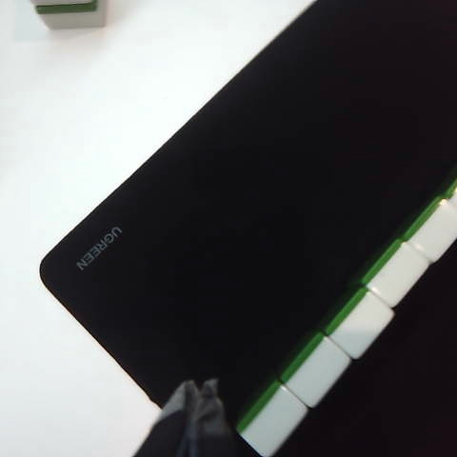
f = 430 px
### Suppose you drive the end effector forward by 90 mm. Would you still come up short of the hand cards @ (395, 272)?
Yes.

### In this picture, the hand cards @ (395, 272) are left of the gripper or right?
I'd say right.

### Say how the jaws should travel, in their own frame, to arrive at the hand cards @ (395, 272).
It's 91 mm to the right, 51 mm down and 124 mm forward.

